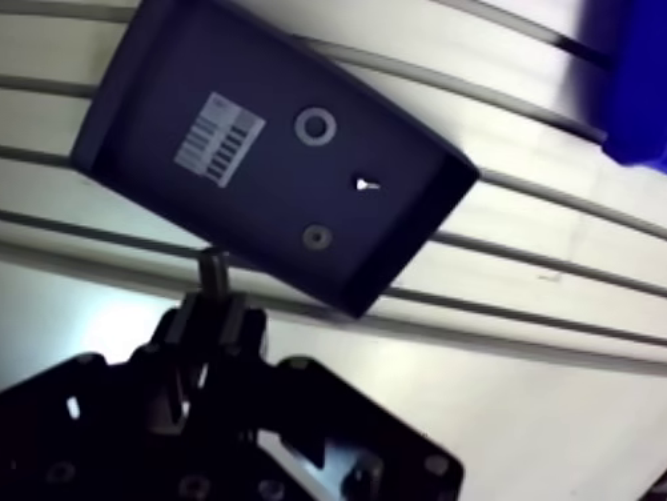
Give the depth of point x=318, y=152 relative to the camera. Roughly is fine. About 30cm
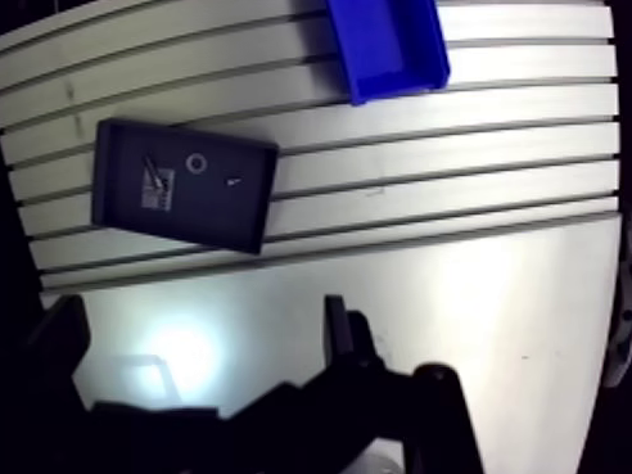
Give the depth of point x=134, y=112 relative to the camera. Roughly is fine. About 53cm
